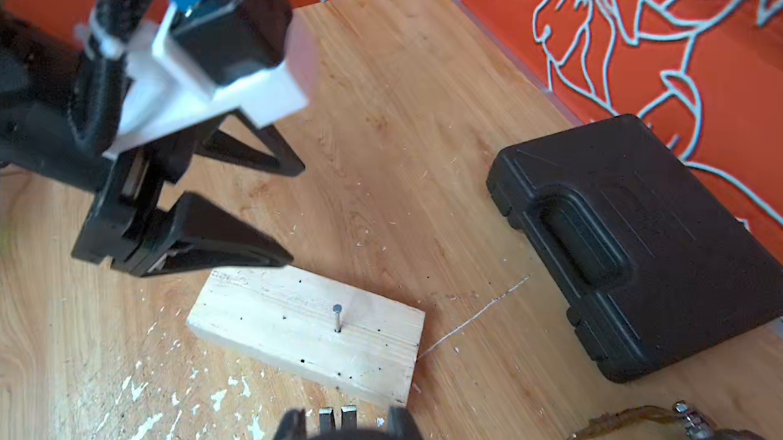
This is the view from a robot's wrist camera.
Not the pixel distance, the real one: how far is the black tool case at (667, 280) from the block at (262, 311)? 36.7 cm
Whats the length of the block 20.4 cm
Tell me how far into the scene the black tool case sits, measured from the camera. 37.4 cm
